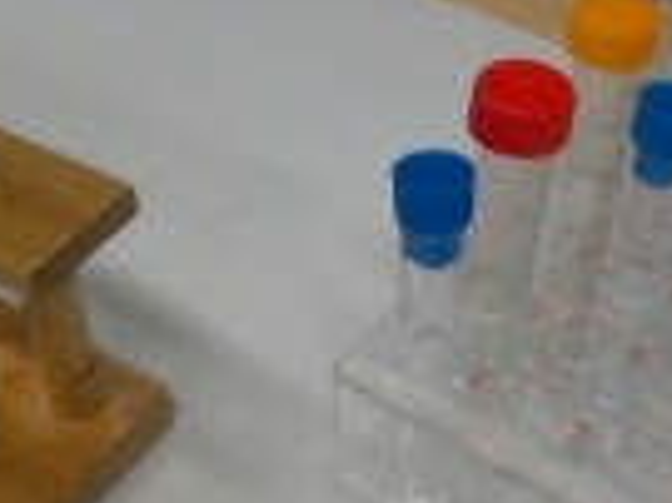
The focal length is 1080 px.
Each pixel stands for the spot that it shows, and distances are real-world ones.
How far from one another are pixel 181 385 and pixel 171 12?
0.702 feet

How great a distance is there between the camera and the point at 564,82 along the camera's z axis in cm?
21.1

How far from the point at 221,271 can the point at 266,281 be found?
1.6 centimetres

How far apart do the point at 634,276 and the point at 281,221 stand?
0.152m

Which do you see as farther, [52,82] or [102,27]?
[102,27]

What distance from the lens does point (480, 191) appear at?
223 mm

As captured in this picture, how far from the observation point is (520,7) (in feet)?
1.692

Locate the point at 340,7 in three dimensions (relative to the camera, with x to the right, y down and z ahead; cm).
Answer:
(0.3, -10.9, 47.8)

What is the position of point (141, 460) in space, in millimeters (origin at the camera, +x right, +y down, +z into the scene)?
(-53, 57, 302)

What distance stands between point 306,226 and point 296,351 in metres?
0.056

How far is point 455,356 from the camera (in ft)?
0.772

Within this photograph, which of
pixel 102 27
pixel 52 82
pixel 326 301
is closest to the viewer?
pixel 326 301

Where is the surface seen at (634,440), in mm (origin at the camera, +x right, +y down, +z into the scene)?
(61, 38, 218)

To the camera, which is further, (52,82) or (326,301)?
(52,82)

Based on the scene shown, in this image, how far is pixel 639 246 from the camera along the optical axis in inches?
10.19

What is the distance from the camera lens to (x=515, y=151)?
21.0 centimetres

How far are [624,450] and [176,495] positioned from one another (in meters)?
0.129

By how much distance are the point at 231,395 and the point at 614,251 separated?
4.78 inches

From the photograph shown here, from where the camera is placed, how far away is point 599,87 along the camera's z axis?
0.810 ft

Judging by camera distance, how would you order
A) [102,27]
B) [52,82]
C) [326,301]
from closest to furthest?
1. [326,301]
2. [52,82]
3. [102,27]

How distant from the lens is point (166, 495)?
11.58 inches

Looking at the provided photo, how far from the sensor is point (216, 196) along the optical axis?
1.259 ft
